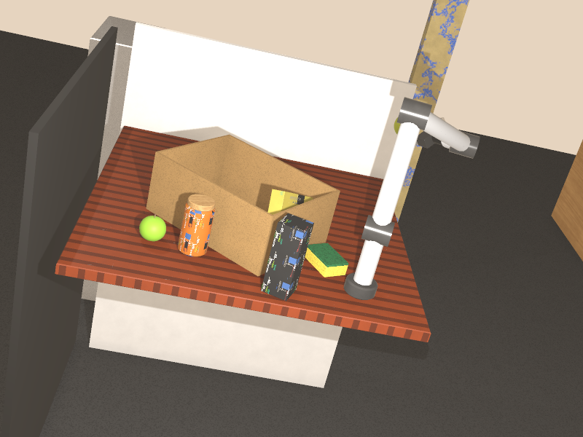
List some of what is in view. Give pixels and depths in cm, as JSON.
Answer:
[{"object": "jar", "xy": [197, 225], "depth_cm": 197.3}]

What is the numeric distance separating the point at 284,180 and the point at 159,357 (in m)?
1.163

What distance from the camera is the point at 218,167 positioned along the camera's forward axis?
236.7 cm

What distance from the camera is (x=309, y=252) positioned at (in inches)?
83.80

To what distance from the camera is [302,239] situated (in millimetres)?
1860

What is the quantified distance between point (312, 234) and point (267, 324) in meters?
0.975

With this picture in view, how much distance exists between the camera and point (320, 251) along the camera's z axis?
2120 millimetres

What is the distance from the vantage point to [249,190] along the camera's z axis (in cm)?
234.8

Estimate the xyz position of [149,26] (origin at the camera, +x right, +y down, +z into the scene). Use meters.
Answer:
(-0.447, -0.603, 2.536)

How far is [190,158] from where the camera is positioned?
7.354 feet

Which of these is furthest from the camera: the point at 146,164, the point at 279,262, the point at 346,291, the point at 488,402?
the point at 488,402

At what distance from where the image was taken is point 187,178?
6.798ft

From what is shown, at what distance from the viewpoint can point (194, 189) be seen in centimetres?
206.6

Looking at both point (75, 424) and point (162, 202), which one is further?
point (75, 424)

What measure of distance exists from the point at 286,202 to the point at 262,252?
0.491 feet

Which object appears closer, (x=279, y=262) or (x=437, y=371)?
(x=279, y=262)

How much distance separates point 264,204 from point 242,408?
979mm

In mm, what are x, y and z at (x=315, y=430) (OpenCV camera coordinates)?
(86, 774, 2944)
